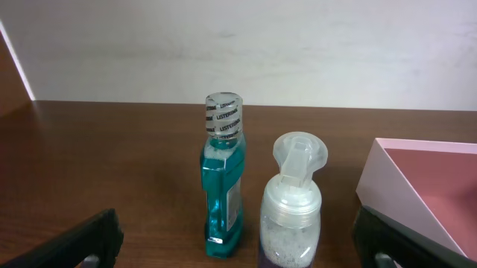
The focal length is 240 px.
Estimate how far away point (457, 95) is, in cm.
60.3
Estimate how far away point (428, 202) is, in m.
0.339
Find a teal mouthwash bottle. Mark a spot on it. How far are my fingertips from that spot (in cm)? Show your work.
Where the fingertips would meet: at (236, 220), depth: about 9.5 cm
Teal mouthwash bottle: at (222, 185), depth: about 20.6 cm
Forward = object depth - fingertip depth = 20.6 - 9.5 = 11.1 cm
Right of the fingertips: about -1.3 cm
Down from the fingertips: about 1.0 cm
Total distance = sqrt(forward^2 + right^2 + down^2) = sqrt(11.1^2 + (-1.3)^2 + 1.0^2) = 11.2 cm
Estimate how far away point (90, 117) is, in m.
0.552
